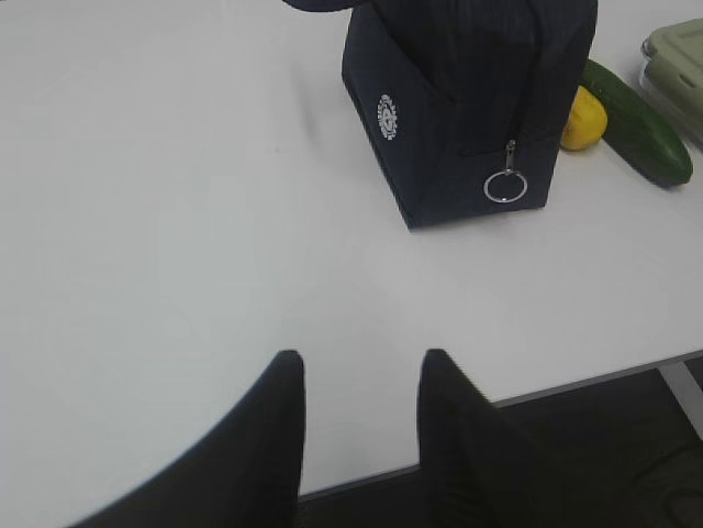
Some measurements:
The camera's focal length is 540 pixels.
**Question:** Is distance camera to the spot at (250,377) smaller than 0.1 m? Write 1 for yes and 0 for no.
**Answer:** 0

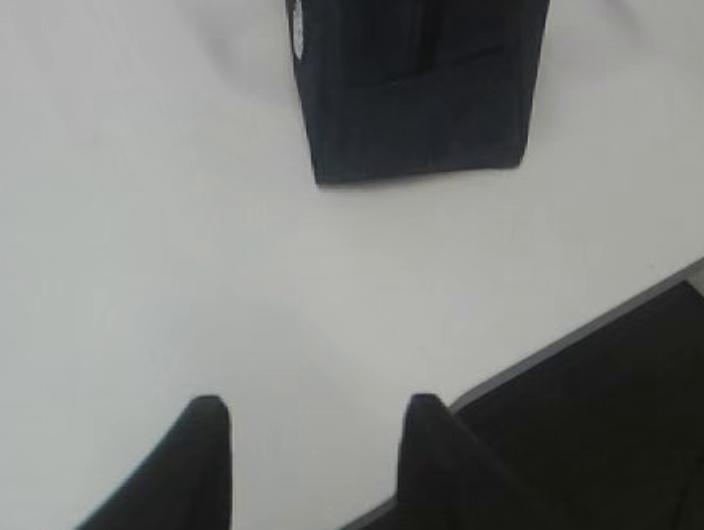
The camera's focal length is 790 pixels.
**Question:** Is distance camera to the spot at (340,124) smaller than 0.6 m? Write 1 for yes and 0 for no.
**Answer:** 1

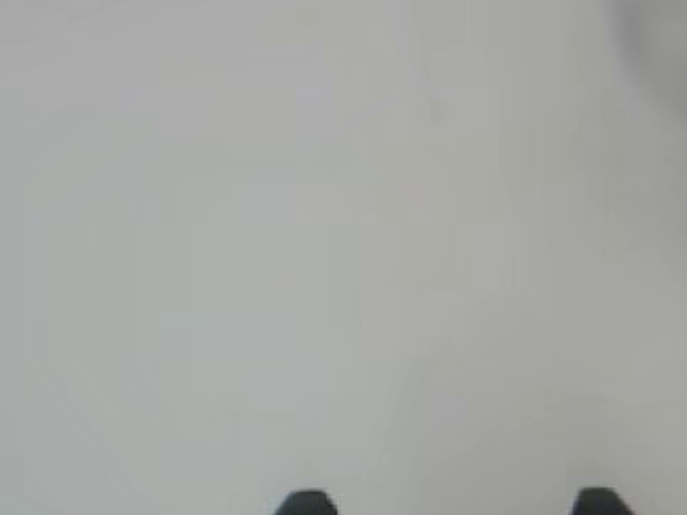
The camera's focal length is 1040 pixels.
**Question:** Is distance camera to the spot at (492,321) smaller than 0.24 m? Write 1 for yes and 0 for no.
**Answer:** 0

